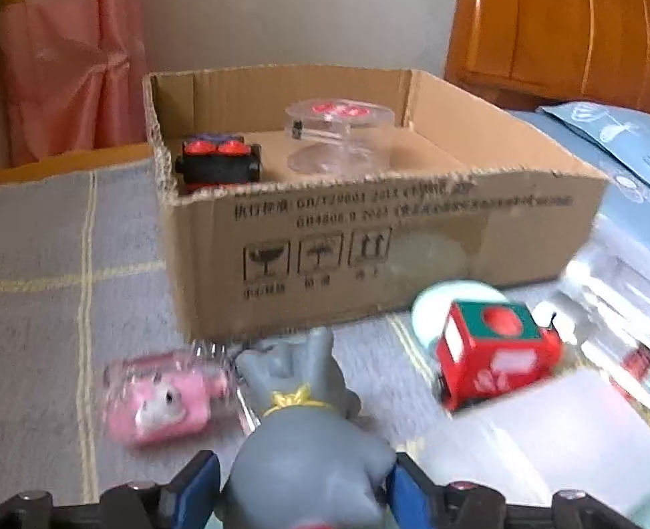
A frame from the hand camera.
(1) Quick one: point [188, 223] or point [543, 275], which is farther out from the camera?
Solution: Point [543, 275]
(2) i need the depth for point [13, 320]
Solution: 224 millimetres
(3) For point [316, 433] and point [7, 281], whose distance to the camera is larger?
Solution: Point [7, 281]
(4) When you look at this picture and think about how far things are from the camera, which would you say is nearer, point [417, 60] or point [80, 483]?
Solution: Point [80, 483]
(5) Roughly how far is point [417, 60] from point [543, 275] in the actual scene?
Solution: 1028 millimetres
